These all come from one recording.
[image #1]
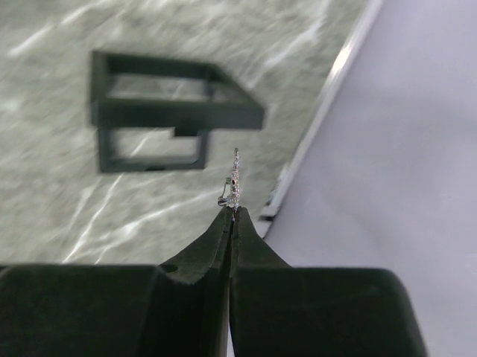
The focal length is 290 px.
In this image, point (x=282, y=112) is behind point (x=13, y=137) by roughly 6.2 cm.
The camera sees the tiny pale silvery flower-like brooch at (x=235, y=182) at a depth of 14.1 cm.
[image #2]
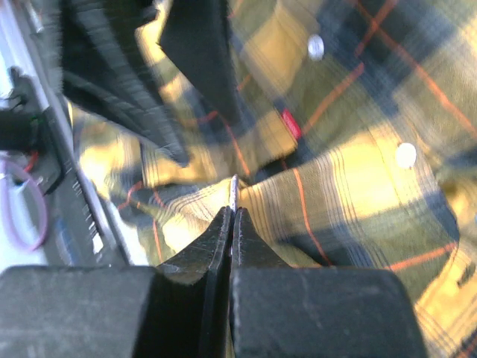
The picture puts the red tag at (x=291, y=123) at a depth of 22.8 cm.
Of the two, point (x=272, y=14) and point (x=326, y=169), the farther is point (x=272, y=14).
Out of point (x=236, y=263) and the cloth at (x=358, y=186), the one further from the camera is the cloth at (x=358, y=186).
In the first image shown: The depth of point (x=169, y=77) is 17.1 cm.
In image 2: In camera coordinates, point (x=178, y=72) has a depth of 29.9 cm.
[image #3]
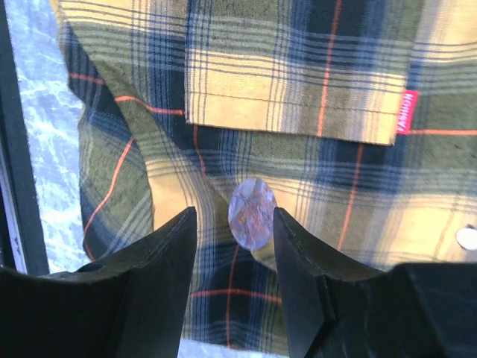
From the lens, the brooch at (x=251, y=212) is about 17.3 cm away.
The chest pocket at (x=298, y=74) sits 15.9 cm from the camera.
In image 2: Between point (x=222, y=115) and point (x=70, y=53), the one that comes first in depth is point (x=70, y=53).
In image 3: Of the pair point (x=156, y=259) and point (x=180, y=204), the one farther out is point (x=180, y=204).
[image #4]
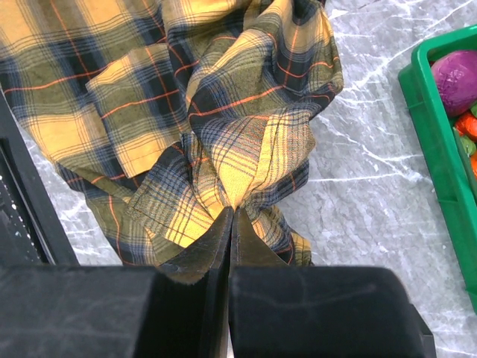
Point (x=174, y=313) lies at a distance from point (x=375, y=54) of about 41.9 cm.
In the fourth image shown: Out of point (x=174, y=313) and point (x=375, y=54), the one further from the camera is point (x=375, y=54).
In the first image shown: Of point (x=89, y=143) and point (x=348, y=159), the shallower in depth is point (x=89, y=143).
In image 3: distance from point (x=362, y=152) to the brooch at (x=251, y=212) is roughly 7.6 cm
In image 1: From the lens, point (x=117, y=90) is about 17.0 cm away.
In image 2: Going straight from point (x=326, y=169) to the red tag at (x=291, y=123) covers 5.5 cm.
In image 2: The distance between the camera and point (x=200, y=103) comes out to 27.7 cm.
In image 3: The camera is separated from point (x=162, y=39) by 14.7 cm.
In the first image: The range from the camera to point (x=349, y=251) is 24.9 cm.
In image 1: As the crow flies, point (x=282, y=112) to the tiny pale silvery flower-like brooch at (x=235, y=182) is 10.4 cm.
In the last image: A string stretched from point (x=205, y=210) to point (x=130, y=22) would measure 28.3 cm.
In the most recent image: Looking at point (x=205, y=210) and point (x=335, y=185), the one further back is point (x=335, y=185).
